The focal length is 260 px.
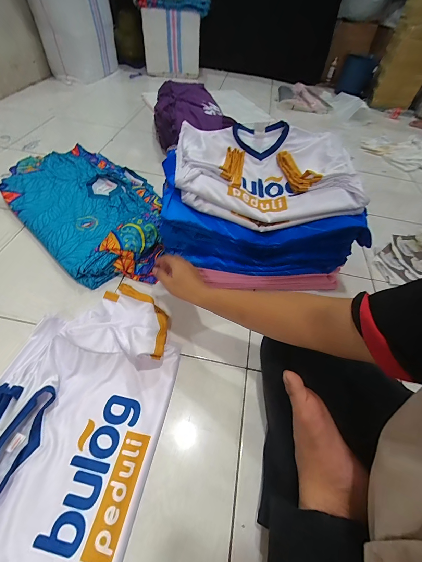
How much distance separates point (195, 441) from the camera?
542 mm

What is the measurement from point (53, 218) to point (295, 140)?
2.646 ft

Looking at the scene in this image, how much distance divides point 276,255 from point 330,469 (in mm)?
471

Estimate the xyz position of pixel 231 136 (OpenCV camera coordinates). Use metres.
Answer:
(0.059, -0.416, 0.746)

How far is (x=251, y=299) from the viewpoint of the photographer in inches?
18.82

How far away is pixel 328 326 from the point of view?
0.43 m

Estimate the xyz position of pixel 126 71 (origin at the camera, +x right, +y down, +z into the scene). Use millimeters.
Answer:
(-682, -1691, 2088)

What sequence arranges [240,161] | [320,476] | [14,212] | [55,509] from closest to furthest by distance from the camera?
[320,476], [55,509], [240,161], [14,212]

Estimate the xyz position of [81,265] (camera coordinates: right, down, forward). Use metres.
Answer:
(-0.365, -0.045, 0.731)

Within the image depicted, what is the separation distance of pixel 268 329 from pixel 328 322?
0.349ft

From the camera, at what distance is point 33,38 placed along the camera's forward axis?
5.514 ft

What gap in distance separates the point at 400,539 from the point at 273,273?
0.56 m

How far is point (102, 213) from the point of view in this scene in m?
0.89

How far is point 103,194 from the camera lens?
0.94 m

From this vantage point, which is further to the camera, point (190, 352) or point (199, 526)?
point (190, 352)

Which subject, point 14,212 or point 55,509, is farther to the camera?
point 14,212

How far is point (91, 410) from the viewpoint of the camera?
1.802 ft

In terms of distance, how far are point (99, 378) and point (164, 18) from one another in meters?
2.32

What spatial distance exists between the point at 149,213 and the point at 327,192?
0.50 m

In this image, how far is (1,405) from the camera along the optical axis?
509 millimetres

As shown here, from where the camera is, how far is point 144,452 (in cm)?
50.8

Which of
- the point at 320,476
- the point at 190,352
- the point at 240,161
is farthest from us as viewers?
the point at 240,161

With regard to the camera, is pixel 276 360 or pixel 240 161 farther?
pixel 240 161
